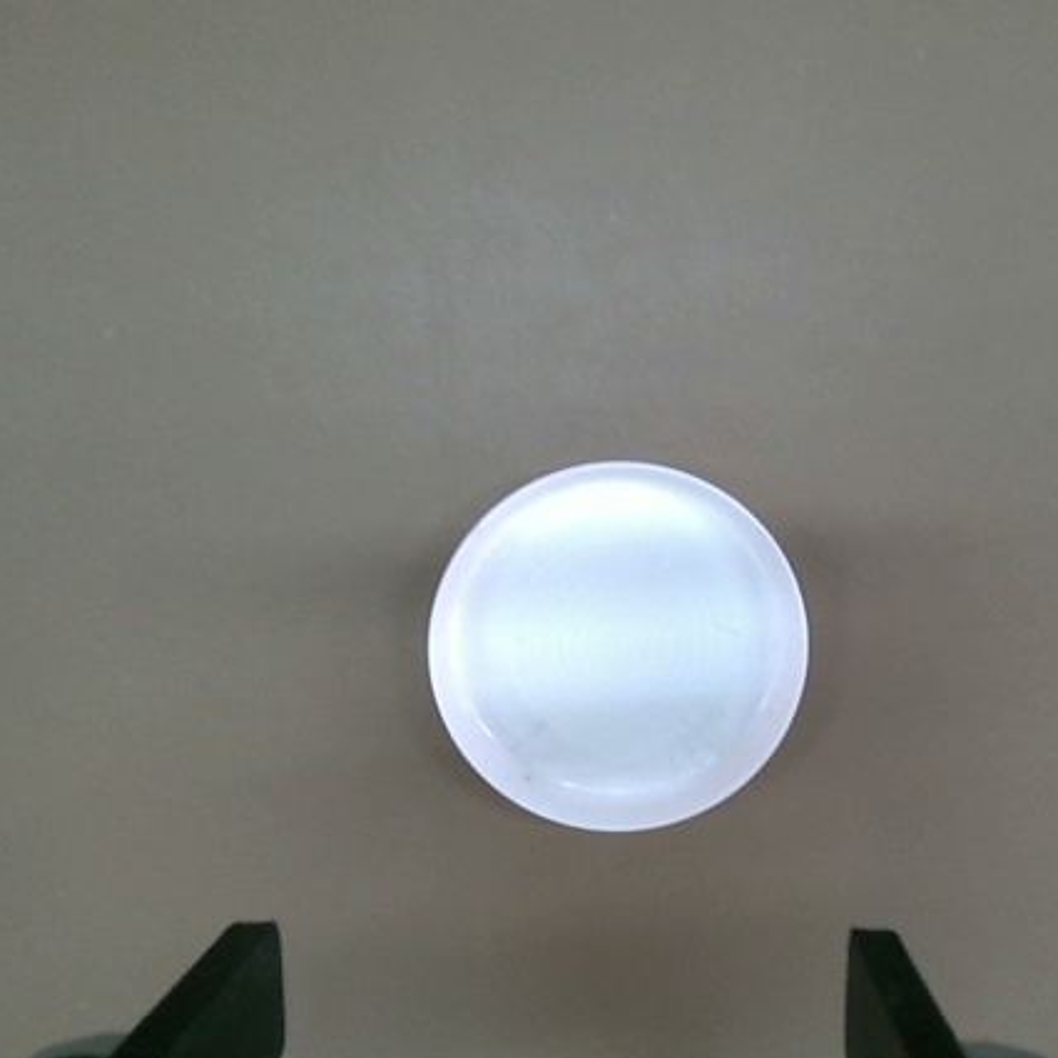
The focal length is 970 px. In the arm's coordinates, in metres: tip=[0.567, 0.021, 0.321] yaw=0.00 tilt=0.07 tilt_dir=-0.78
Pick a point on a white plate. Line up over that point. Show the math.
White plate: at (618, 643)
Where the gripper would land: (577, 616)
Offset right in the picture ≈ 0.021 m
Offset up in the picture ≈ -0.015 m
Picture right, in the arm's axes = (cos(yaw), sin(yaw)) = (cos(0.00), sin(0.00)) = (1.000, 0.000)
Picture up, in the arm's axes = (-sin(yaw), cos(yaw)) = (0.000, 1.000)
Move = offset right * picture right + offset up * picture up = 0.021 * (1.000, 0.000) + (-0.015) * (0.000, 1.000) = (0.021, -0.015) m
Target = tip + move = (0.567, 0.021) + (0.021, -0.015) = (0.588, 0.006) m
Length of the move = sqrt(0.021^2 + (-0.015)^2) = 0.026 m
Lined up before moving (within 0.02 m)? 0.026 >= 0.02, so no
